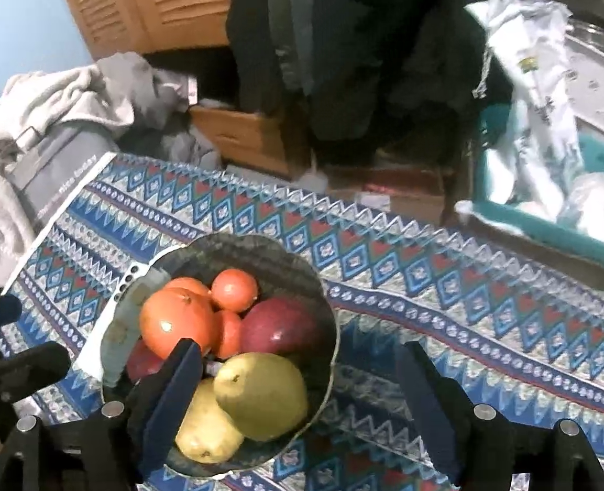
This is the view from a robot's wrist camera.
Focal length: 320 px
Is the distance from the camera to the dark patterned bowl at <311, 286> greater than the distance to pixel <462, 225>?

Nope

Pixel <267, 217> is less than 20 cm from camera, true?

Nope

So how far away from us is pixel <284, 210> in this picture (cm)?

It's roughly 38.4 cm from the lens.

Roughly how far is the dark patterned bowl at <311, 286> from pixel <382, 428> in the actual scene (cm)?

About 13.9 cm.

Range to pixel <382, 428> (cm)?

Looks like 22.6 cm.

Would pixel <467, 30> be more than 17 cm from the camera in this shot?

Yep

